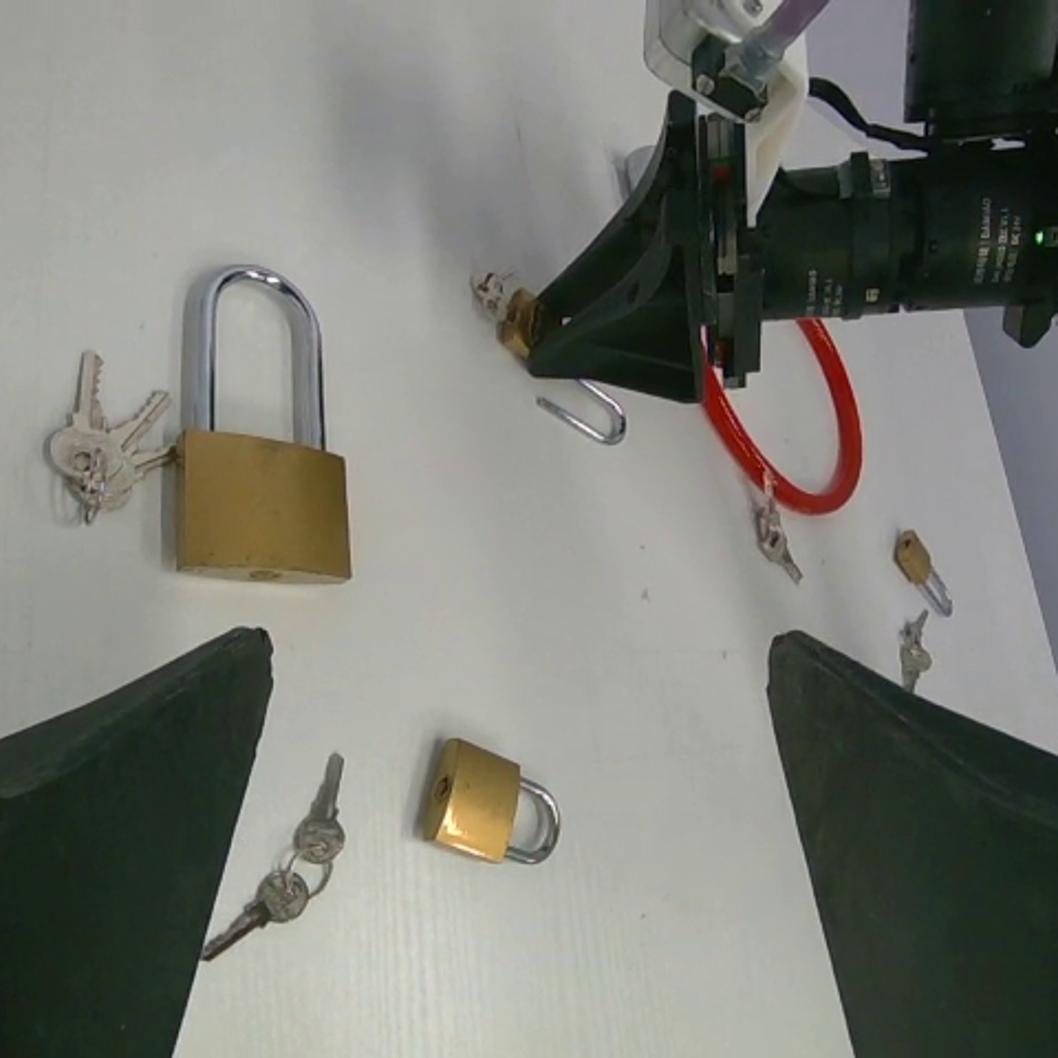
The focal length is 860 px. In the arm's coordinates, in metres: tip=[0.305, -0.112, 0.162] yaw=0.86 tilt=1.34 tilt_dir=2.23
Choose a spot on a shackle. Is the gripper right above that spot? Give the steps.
Shackle: at (201, 364)
Spot straight below the gripper: (190, 746)
Gap right in the image ~ -0.018 m
Gap up in the image ~ 0.125 m
Image right, in the arm's axes = (cos(yaw), sin(yaw)) = (cos(0.86), sin(0.86)) = (0.652, 0.758)
Image up, in the arm's axes = (-sin(yaw), cos(yaw)) = (-0.758, 0.652)
Move = gap right * image right + gap up * image up = -0.018 * (0.652, 0.758) + 0.125 * (-0.758, 0.652) = (-0.106, 0.068) m
New position = tip + move = (0.305, -0.112) + (-0.106, 0.068) = (0.199, -0.044) m
Distance to move = sqrt((-0.106)**2 + 0.068**2) = 0.126 m
Lined up (within 0.02 m)? 0.126 >= 0.02, so no
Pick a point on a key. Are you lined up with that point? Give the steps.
Key: at (283, 893)
Spot straight below the gripper: (190, 746)
Gap right in the image ~ 0.035 m
Gap up in the image ~ -0.041 m
Image right, in the arm's axes = (cos(yaw), sin(yaw)) = (cos(0.86), sin(0.86)) = (0.652, 0.758)
Image up, in the arm's axes = (-sin(yaw), cos(yaw)) = (-0.758, 0.652)
Move = gap right * image right + gap up * image up = 0.035 * (0.652, 0.758) + (-0.041) * (-0.758, 0.652) = (0.054, 0.000) m
New position = tip + move = (0.305, -0.112) + (0.054, 0.000) = (0.359, -0.112) m
Distance to move = sqrt(0.054**2 + 0.000**2) = 0.054 m
Lined up (within 0.02 m)? 0.054 >= 0.02, so no
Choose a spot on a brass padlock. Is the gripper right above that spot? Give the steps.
Brass padlock: at (470, 814)
Spot straight below the gripper: (190, 746)
Gap right in the image ~ 0.096 m
Gap up in the image ~ -0.015 m
Image right, in the arm's axes = (cos(yaw), sin(yaw)) = (cos(0.86), sin(0.86)) = (0.652, 0.758)
Image up, in the arm's axes = (-sin(yaw), cos(yaw)) = (-0.758, 0.652)
Move = gap right * image right + gap up * image up = 0.096 * (0.652, 0.758) + (-0.015) * (-0.758, 0.652) = (0.074, 0.063) m
New position = tip + move = (0.305, -0.112) + (0.074, 0.063) = (0.379, -0.049) m
Distance to move = sqrt(0.074**2 + 0.063**2) = 0.097 m
Lined up (within 0.02 m)? 0.097 >= 0.02, so no
